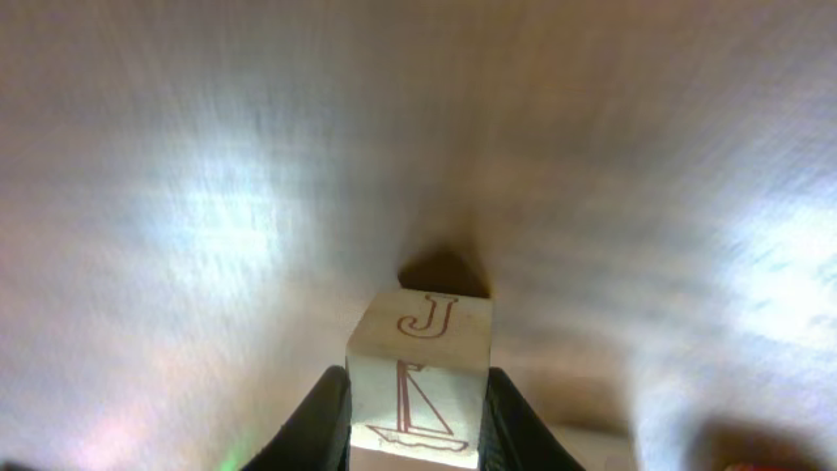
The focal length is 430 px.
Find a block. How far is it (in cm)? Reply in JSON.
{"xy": [420, 342], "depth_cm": 8.8}
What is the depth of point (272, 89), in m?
0.095
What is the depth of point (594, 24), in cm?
7.1
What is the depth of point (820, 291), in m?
0.087
